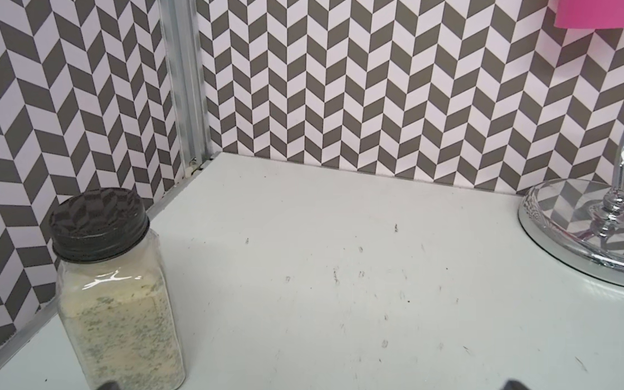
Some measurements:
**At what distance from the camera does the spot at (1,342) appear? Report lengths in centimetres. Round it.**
Roughly 31 centimeters from the viewpoint.

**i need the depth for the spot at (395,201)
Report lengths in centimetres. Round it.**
Maybe 43 centimeters.

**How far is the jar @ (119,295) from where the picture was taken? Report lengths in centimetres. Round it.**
It's roughly 18 centimeters from the lens.

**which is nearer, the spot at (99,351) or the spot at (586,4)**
It's the spot at (99,351).

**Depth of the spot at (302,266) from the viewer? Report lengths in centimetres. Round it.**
Estimated at 34 centimeters.

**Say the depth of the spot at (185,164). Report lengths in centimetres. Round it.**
55 centimeters, roughly.

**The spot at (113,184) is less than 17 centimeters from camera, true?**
No

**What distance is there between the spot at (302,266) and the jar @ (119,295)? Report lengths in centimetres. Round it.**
Best guess: 18 centimeters.

